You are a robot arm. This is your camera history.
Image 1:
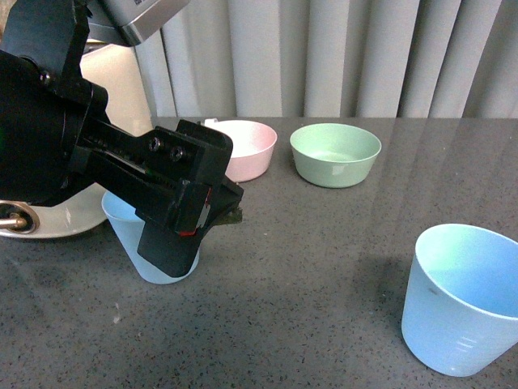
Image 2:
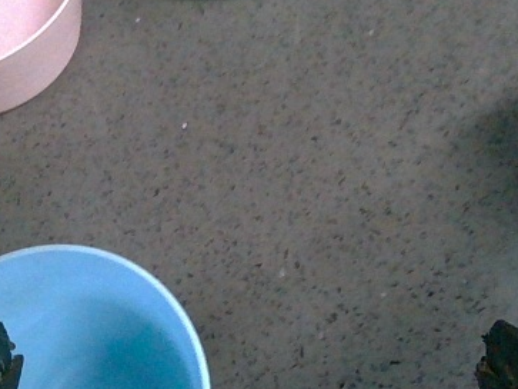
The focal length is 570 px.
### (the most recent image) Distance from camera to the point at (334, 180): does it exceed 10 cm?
yes

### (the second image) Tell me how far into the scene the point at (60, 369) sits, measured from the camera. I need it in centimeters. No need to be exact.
20 cm

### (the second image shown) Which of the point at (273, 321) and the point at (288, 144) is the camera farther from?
the point at (288, 144)

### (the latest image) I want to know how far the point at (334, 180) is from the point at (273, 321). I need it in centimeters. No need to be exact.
7 cm

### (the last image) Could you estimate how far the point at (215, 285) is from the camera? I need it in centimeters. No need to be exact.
22 cm

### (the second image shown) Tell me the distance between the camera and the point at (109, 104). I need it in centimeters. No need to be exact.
26 cm

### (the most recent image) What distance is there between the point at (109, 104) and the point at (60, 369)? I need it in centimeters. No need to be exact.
12 cm

